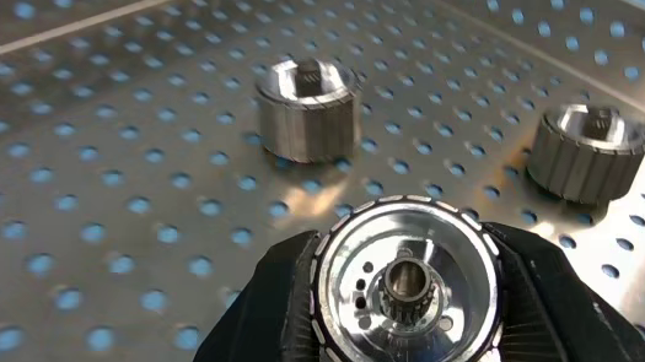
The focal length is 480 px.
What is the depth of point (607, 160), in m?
0.159
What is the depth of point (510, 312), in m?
0.089
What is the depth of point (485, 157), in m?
0.192
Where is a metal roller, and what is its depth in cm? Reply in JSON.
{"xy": [590, 150], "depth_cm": 16.0}
